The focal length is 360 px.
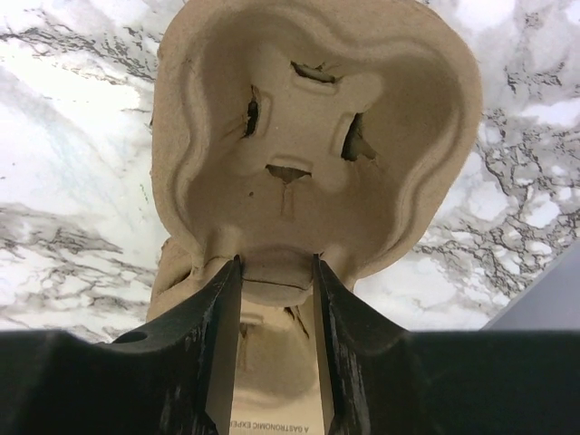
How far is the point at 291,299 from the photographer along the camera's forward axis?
0.516 ft

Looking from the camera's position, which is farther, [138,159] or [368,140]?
[138,159]

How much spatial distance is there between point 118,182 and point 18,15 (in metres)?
0.086

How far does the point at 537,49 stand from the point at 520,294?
0.628ft

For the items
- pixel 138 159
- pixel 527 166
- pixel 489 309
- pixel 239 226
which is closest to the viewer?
pixel 239 226

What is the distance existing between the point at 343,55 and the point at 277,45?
2.6cm

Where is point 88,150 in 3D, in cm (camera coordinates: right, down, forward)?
(-11.0, -3.7, 19.1)

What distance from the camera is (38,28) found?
15.7 centimetres

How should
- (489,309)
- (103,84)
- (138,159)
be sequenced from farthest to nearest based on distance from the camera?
(489,309) → (138,159) → (103,84)

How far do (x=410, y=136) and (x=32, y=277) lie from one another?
0.252m

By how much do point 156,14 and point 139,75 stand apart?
2.9 centimetres

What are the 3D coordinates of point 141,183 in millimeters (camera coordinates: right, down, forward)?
(-87, -21, 204)

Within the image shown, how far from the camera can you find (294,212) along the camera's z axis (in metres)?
0.164

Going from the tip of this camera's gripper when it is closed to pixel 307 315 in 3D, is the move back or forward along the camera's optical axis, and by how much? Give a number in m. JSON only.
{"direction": "forward", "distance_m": 0.035}

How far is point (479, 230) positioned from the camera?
245 millimetres

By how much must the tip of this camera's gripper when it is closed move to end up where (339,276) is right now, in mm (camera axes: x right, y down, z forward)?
(27, 6, 8)

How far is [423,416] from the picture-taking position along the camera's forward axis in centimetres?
3.3

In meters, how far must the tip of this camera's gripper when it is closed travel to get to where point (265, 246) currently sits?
0.010

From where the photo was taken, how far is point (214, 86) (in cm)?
12.0

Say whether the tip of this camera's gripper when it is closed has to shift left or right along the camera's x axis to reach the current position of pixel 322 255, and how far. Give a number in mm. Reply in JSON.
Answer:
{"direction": "right", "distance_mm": 19}

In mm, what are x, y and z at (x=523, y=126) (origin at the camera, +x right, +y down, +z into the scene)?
(134, -54, 204)

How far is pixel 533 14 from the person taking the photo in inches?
6.73

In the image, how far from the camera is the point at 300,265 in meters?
0.155

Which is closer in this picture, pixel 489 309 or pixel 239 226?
pixel 239 226

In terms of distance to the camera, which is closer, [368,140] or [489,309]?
[368,140]

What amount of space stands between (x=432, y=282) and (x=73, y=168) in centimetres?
25.2

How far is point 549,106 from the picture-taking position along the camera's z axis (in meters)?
0.198
